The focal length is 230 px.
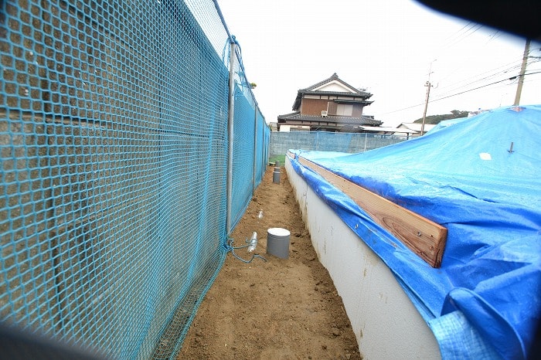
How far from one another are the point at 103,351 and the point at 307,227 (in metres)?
3.60

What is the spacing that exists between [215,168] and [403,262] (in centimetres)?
213

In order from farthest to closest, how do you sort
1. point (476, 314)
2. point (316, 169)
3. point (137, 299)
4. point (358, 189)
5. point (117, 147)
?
point (316, 169), point (358, 189), point (137, 299), point (117, 147), point (476, 314)

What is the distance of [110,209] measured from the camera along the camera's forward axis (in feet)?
3.58

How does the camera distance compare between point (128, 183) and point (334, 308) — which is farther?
point (334, 308)

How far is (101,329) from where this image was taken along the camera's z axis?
1042 mm

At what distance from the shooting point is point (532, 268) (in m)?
0.67

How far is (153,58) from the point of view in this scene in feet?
4.37

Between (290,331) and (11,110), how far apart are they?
7.34ft

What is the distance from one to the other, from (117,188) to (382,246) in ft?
5.03

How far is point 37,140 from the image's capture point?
74cm

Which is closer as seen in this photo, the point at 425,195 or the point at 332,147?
the point at 425,195

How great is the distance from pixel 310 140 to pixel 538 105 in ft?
45.5

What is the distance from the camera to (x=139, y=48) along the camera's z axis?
120 centimetres

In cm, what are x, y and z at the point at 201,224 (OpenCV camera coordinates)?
(-71, 45, 237)

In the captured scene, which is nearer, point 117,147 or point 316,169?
point 117,147

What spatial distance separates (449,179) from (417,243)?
49.8 inches

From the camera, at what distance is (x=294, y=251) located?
3.56 meters

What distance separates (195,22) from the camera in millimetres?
1843

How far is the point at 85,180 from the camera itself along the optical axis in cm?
93

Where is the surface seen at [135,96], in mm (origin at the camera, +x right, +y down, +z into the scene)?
(-703, -437, 1209)

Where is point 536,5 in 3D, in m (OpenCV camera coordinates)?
(1.12, -0.73, 0.97)

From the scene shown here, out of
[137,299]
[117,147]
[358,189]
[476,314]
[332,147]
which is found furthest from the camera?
[332,147]
